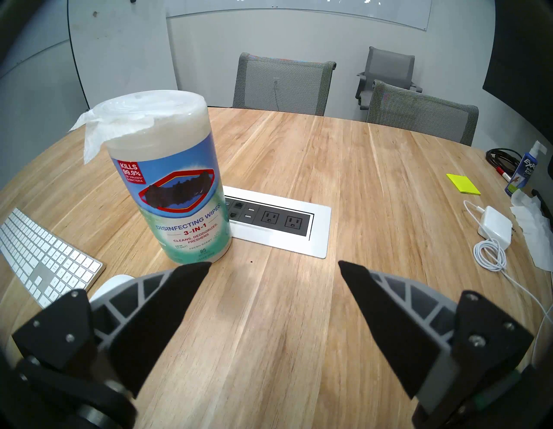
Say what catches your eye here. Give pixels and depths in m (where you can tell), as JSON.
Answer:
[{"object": "thin white disinfecting wipe", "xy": [89, 134], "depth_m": 0.163}, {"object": "blue-labelled spray bottle", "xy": [522, 173]}, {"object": "coiled cable", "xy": [490, 263]}, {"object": "white-framed power outlet panel", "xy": [278, 221], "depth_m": 0.372}]

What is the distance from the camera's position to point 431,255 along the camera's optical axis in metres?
0.324

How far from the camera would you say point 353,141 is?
62.0 centimetres

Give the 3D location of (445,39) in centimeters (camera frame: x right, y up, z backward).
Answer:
(163.1, 160.4, -147.4)

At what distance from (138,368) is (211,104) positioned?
9.751ft

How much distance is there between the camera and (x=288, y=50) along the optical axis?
6.529 ft

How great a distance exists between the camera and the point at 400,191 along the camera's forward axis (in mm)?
448

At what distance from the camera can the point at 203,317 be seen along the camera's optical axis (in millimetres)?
251

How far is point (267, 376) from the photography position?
0.207 m

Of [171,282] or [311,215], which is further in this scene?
[311,215]

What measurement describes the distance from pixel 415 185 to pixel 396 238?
0.197 m

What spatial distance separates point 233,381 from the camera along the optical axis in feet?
0.660

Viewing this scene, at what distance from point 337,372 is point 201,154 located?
275 mm

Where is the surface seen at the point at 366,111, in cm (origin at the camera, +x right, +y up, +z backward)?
(101.0, 106.9, -217.6)

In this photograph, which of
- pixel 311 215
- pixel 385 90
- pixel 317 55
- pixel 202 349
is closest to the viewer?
pixel 202 349

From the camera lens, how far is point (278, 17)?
5.899 feet

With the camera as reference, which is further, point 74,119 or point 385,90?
point 74,119

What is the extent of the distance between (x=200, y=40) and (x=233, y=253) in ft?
9.030
